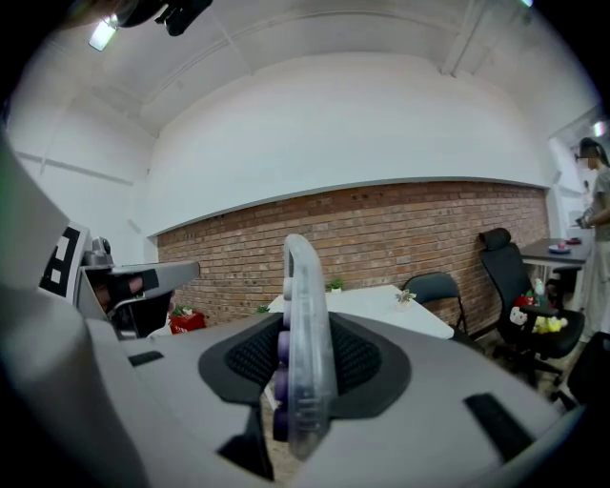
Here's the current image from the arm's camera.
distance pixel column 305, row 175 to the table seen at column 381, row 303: 83.8 cm
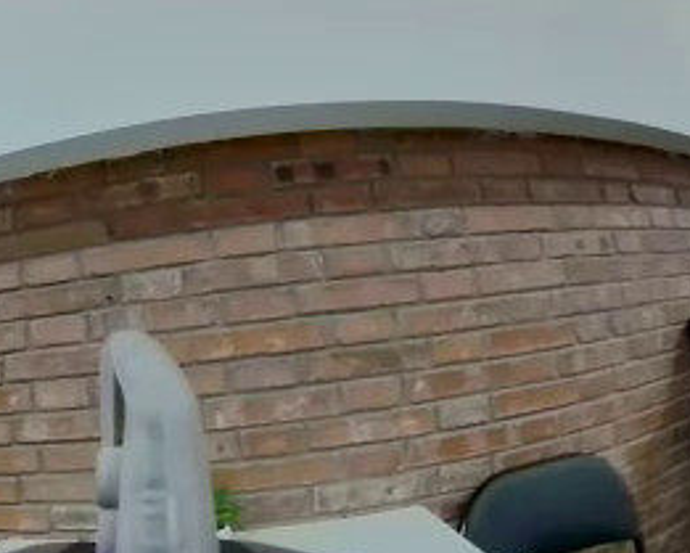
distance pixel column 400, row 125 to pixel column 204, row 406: 59.0 cm
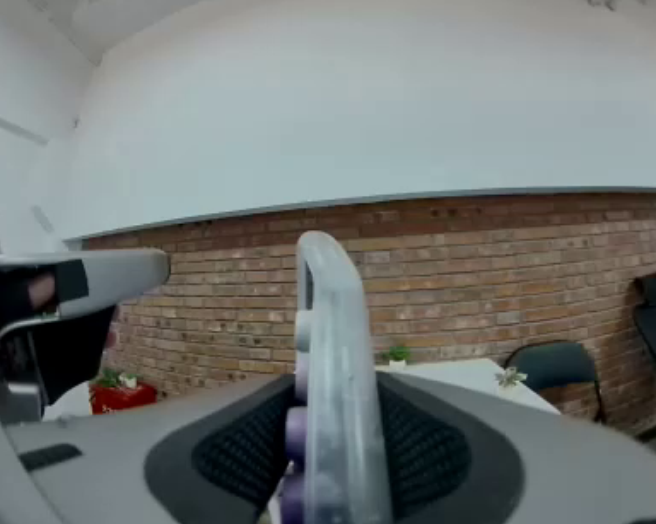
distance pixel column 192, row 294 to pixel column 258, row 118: 90.1 cm
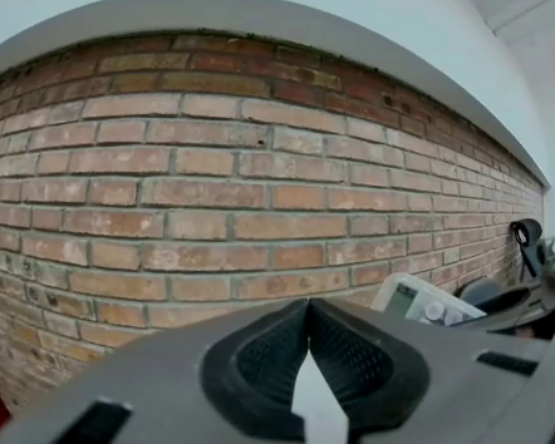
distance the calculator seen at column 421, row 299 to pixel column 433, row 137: 57.4 cm
